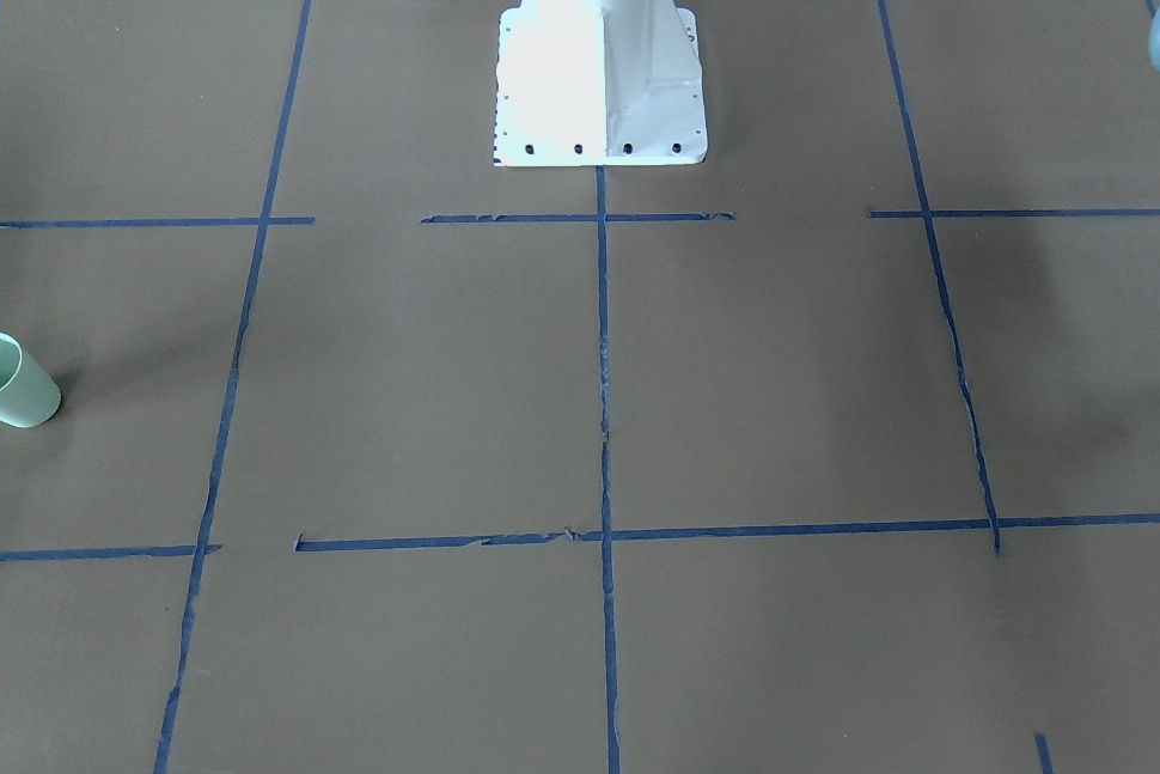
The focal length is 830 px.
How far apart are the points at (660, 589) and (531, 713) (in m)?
0.166
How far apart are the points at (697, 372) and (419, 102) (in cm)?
52.1
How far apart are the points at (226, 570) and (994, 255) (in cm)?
91.9
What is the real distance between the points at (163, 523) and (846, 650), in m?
0.683
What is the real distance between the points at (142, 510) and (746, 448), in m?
0.612
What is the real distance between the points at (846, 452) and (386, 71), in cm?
76.6
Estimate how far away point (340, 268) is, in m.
0.952
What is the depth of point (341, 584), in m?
0.807
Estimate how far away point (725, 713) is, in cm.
77.1
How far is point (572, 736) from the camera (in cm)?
75.7
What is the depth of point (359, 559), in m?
0.814
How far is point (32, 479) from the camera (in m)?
0.836
